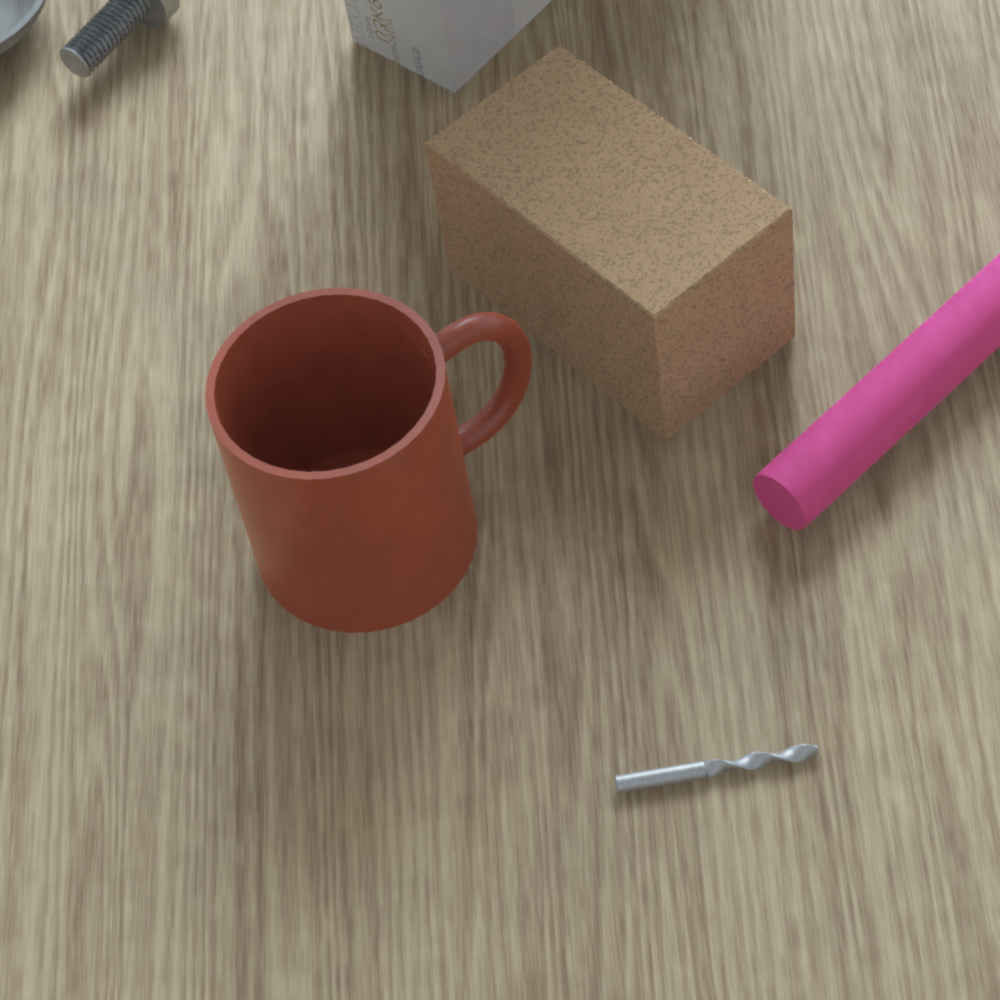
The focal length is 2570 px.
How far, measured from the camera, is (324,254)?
1.006 m

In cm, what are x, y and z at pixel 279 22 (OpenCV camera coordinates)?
(-9.3, -20.1, 108.4)

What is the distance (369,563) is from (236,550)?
7.9 centimetres

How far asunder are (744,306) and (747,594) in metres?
0.104

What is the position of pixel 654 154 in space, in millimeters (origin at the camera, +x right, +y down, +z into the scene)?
(55, -124, 921)

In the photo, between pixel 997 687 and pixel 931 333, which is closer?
pixel 997 687

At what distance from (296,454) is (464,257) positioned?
106 mm

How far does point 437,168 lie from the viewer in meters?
0.942

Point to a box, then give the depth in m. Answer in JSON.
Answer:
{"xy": [615, 239], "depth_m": 0.899}

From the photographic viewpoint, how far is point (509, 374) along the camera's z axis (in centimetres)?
90.5

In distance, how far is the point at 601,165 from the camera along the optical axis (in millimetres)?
920

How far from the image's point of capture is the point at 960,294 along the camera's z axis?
930mm

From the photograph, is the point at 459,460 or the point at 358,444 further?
the point at 358,444

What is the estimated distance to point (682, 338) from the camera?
899 mm

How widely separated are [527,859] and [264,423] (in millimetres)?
182

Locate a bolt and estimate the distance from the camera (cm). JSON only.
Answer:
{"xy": [112, 31], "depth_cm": 106.5}

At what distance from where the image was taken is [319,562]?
86.7 centimetres

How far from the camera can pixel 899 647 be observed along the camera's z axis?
34.41 inches
